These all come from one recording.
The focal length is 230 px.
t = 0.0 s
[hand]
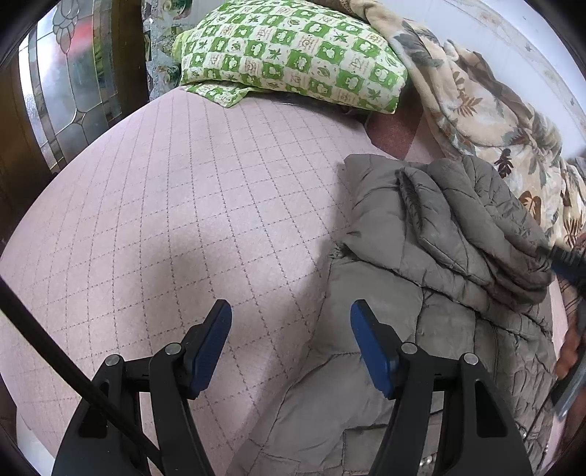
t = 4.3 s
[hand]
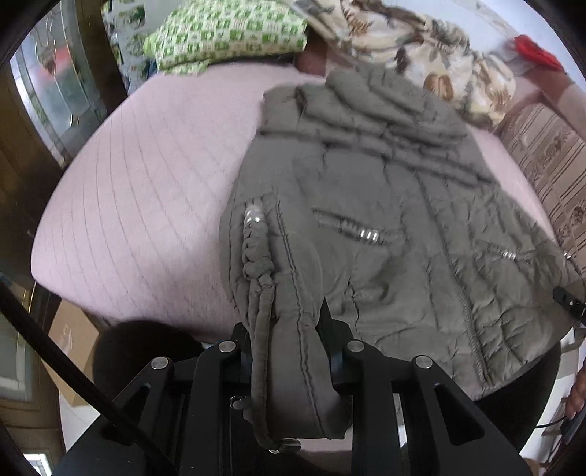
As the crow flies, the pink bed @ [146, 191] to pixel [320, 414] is 14 inches.
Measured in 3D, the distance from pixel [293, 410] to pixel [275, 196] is 7 inches.
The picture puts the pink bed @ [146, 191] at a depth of 11 inches.
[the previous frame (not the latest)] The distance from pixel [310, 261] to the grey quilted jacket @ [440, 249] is 5 inches.
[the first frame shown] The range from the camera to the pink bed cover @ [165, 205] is 9 inches.
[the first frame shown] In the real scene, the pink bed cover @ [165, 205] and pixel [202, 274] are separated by 4 inches, point to point.
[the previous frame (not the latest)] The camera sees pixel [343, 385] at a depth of 5 inches.
